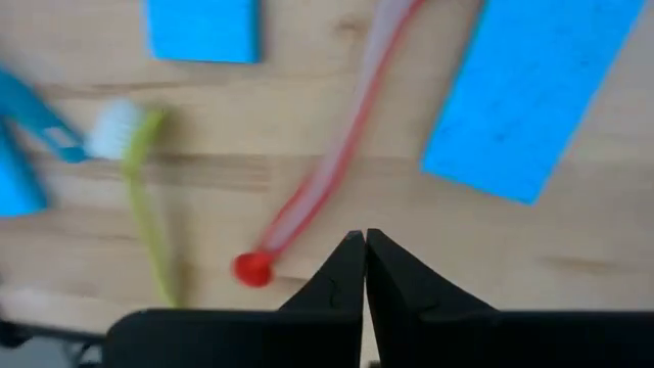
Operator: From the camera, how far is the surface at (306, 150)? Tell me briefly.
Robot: Its depth is about 21.1 cm.
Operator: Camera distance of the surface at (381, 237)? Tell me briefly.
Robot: Its depth is about 9.9 cm.
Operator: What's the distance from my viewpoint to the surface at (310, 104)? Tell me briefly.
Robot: 20.0 cm.
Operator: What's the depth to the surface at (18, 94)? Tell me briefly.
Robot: Looks like 23.1 cm.
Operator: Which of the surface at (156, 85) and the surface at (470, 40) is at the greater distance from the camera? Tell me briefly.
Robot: Looks like the surface at (156, 85).
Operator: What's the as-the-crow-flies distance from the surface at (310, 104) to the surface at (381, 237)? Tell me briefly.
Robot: The distance is about 12.3 cm.
